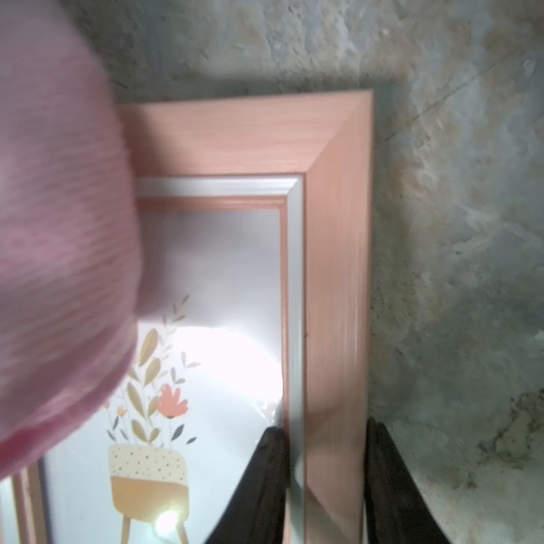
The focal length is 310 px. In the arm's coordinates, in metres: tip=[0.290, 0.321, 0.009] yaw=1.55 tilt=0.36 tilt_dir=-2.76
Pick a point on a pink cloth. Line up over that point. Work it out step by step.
Pink cloth: at (8, 236)
Spot straight below the gripper: (316, 443)
Error right in the picture ≈ -0.051 m
Error up in the picture ≈ 0.060 m
Picture right, in the arm's axes = (cos(yaw), sin(yaw)) = (cos(1.55), sin(1.55)) = (0.021, 1.000)
Picture up, in the arm's axes = (-sin(yaw), cos(yaw)) = (-1.000, 0.021)
Move = error right × picture right + error up × picture up = -0.051 × (0.021, 1.000) + 0.060 × (-1.000, 0.021) = (-0.061, -0.050) m
Goal = tip + move = (0.290, 0.321) + (-0.061, -0.050) = (0.229, 0.271) m
Length of the move = √((-0.061)² + (-0.050)²) = 0.079 m
Already lined up (within 0.02 m)? 0.079 ≥ 0.02, so no
